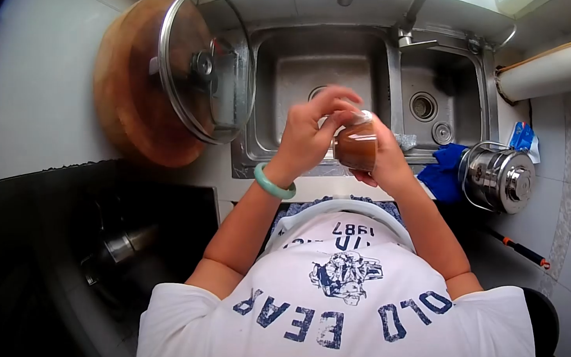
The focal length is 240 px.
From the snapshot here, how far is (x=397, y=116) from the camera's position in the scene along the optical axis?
0.58m

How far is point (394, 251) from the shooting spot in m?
0.27

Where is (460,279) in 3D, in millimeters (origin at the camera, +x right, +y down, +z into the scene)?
(266, 161, 275)

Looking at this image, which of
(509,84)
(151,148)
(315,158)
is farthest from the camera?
(509,84)

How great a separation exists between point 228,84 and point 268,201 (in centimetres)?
40.6

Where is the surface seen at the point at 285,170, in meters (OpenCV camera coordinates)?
(0.000, -0.010, 0.300)

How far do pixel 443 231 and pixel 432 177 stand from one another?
0.33 metres

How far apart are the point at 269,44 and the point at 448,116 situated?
2.198 feet

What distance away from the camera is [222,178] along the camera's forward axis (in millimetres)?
683

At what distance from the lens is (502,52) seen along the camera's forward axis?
46.9 cm

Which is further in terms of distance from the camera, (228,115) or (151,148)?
(228,115)

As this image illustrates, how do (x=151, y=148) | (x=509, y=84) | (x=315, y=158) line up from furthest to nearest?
(x=509, y=84), (x=151, y=148), (x=315, y=158)

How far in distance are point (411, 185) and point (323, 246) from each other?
143mm

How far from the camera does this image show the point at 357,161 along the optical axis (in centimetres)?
29.8

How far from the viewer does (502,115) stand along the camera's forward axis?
49.6cm

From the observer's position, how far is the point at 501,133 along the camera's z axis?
501mm

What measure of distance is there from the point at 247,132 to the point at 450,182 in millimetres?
581

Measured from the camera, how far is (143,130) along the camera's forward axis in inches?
13.53

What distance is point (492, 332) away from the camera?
13.0 cm

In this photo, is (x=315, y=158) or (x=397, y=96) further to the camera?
(x=397, y=96)

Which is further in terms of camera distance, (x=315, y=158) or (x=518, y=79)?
(x=518, y=79)

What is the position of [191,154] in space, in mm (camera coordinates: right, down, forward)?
(-210, -52, 498)

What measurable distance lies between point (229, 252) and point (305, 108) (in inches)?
9.49
